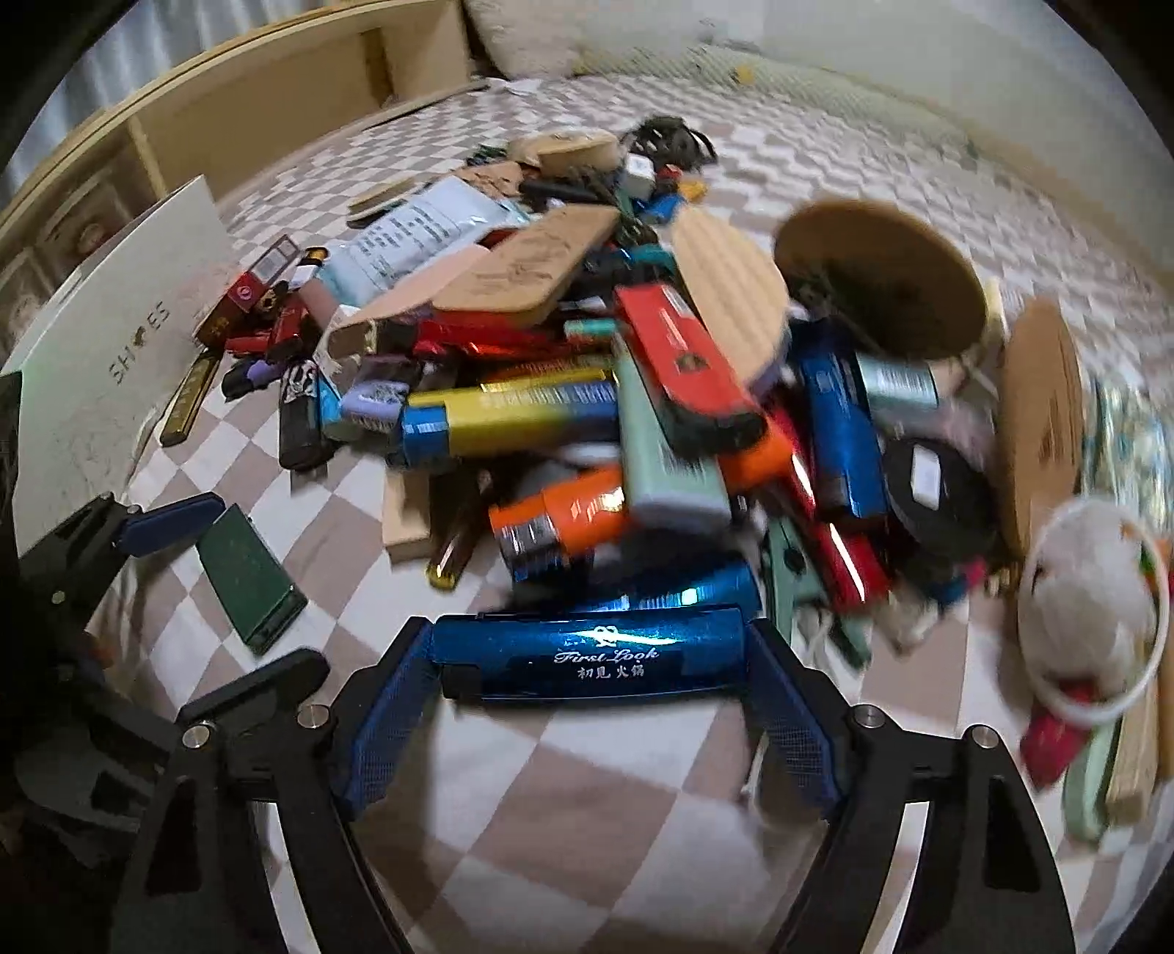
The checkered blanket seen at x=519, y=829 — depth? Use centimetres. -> 9.3
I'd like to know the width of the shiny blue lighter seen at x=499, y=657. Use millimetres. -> 21
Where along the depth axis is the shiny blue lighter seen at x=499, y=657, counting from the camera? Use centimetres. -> 10.3
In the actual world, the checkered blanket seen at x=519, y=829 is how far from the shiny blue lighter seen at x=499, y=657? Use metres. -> 0.047
